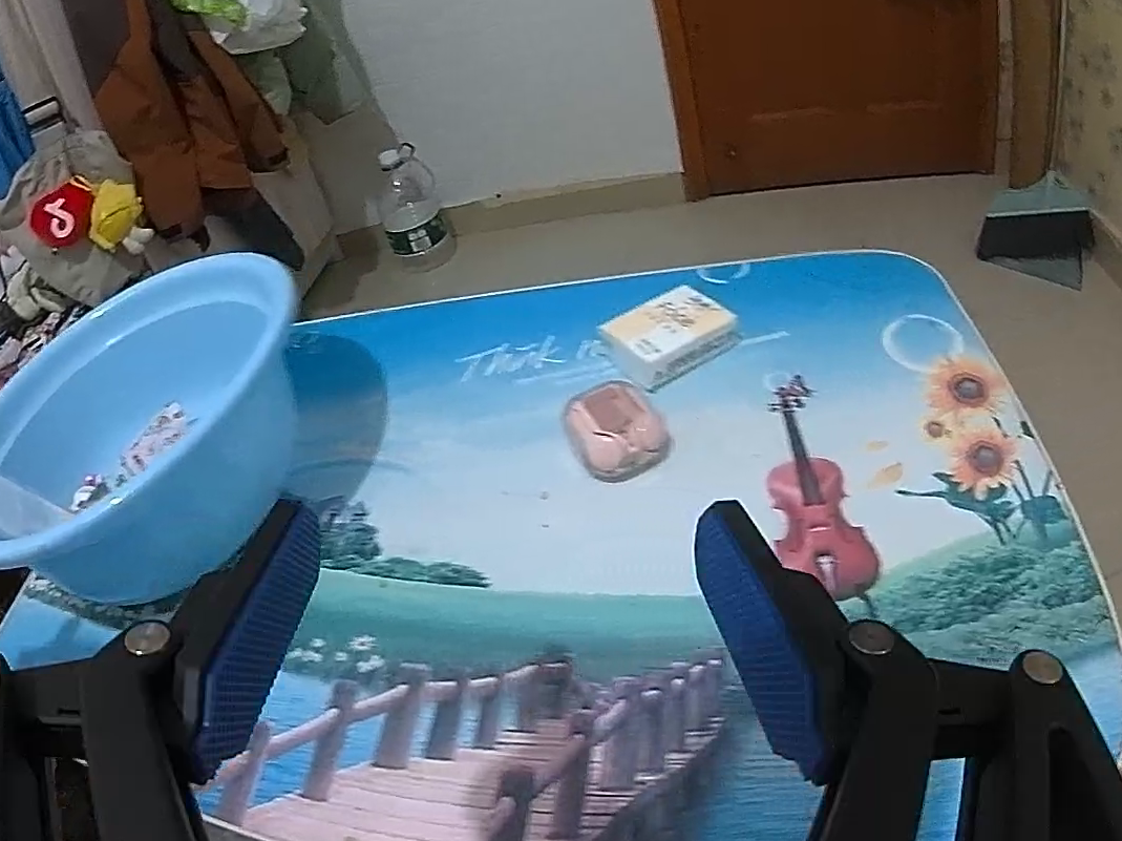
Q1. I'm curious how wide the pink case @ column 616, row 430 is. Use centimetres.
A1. The pink case @ column 616, row 430: about 4.3 cm.

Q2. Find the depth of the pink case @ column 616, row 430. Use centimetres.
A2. About 28.2 cm from the camera.

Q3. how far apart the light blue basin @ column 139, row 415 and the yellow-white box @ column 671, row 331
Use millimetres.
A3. It comes to 360 mm.

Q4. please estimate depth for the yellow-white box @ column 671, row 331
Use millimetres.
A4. Somewhere near 333 mm.

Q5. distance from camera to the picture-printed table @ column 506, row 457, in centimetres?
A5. Around 32.0 cm.

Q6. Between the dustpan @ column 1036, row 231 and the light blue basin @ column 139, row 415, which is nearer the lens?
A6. The nearer one is the light blue basin.

